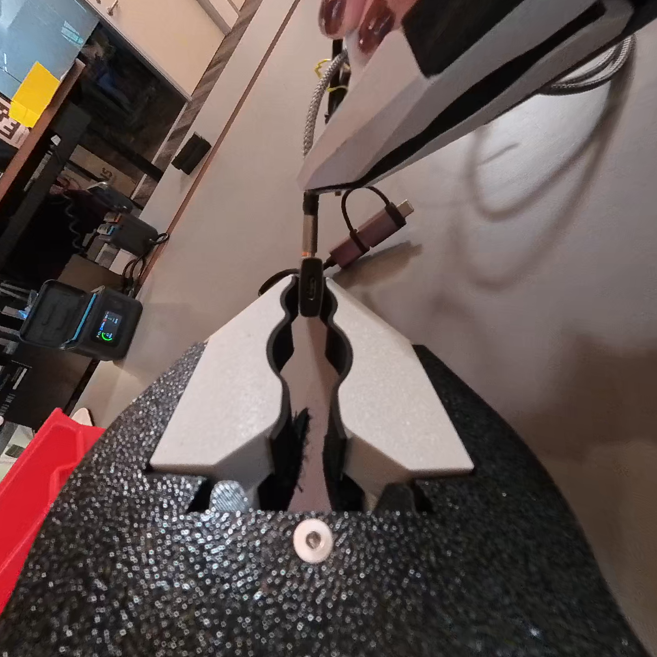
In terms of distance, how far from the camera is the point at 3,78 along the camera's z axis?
2.414 metres

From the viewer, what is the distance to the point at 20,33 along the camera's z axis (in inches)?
95.18

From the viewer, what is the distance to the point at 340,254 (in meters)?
0.210

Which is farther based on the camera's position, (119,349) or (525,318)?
(119,349)

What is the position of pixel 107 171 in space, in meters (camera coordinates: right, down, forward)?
(-2.299, -1.633, 3.181)

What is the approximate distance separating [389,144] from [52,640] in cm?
12.0

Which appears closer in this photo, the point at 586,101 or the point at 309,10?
the point at 586,101

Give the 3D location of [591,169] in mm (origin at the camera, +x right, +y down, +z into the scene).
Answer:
(119, -73, 154)

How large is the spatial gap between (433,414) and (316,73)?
0.411 meters

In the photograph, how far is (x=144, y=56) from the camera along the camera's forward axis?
2957 millimetres

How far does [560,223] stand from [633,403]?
0.081m

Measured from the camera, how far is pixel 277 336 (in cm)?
9.9

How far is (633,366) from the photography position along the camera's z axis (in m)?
0.123

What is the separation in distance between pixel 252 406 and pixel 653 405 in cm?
13.2

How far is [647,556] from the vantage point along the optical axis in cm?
10.7

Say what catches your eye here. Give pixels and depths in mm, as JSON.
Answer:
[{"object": "white table", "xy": [552, 303], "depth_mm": 144}]

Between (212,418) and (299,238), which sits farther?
(299,238)

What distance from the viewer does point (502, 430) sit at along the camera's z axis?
0.075 m
